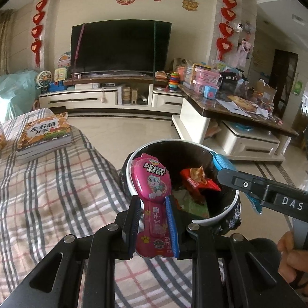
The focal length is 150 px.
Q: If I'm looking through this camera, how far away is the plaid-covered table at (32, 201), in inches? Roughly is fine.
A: 7in
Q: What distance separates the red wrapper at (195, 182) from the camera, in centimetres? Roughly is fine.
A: 27cm
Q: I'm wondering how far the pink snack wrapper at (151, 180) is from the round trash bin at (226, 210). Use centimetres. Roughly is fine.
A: 13cm
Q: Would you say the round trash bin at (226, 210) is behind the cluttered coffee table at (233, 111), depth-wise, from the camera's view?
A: no
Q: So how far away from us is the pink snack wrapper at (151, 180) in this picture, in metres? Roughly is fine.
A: 0.13m
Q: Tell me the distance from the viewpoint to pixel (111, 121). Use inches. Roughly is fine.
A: 61in
